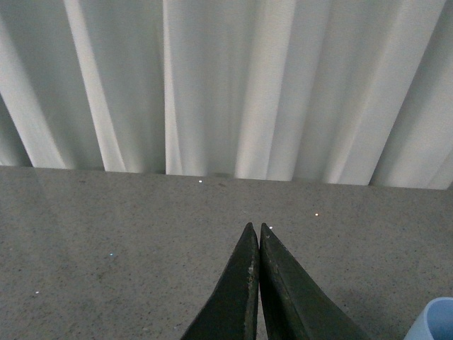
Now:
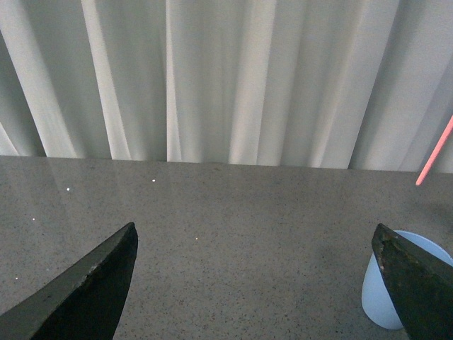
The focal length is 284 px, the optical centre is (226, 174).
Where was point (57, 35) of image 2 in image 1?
[37, 33]
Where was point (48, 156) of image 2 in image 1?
[34, 166]
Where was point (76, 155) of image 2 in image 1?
[65, 166]
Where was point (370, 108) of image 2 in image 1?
[399, 119]
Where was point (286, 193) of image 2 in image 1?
[300, 216]
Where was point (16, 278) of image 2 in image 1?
out of view
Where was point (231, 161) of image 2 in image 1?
[237, 175]
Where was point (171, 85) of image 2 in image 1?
[170, 92]
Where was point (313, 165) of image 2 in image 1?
[329, 181]
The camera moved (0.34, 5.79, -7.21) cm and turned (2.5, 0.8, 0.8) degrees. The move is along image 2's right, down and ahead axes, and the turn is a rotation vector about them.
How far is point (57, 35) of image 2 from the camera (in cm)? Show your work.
In image 1: (37, 33)
Lens distortion: small
With the camera's turn undone = (37, 33) rotated by (-2.5, -0.8, -0.8) degrees = (33, 50)
Parallax in x = 33 - 57 = -24 px
Pixels from centre = 33 - 226 = -193 px
Depth = (focal length * move right - pixels from centre * move ahead) / parallax = (284 * 0.34 - (-193) * (-7.21)) / (-24) = (96.56 - 1391.53) / (-24) = -1294.97 / (-24) = 54.0 cm
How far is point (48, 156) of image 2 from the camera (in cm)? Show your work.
In image 1: (34, 166)
Lens distortion: small
With the camera's turn undone = (34, 166) rotated by (-2.5, -0.8, -0.8) degrees = (28, 181)
Parallax in y = 181 - 156 = 25 px
Pixels from centre = 181 - 174 = 7 px
Depth = (focal length * move down - pixels from centre * move ahead) / parallax = (284 * 5.79 - 7 * (-7.21)) / 25 = (1644.36 - (-50.47)) / 25 = 1694.83 / 25 = 67.8 cm
